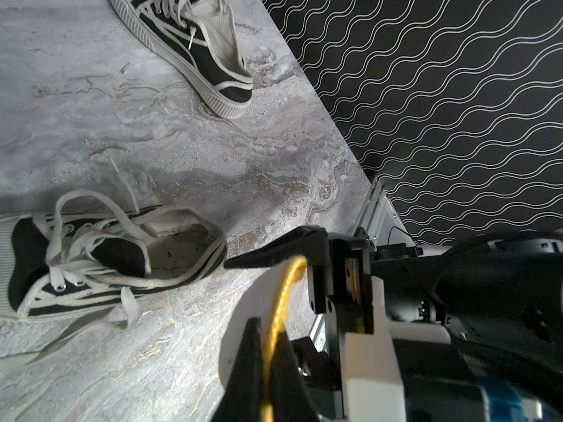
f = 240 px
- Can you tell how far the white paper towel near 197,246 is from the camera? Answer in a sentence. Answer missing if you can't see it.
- missing
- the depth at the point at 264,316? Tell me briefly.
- Roughly 9.1 cm from the viewpoint.
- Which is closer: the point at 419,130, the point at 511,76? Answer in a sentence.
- That would be the point at 511,76.
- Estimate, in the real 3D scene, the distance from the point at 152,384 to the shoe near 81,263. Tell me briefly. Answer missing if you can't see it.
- Roughly 16.6 cm in a straight line.
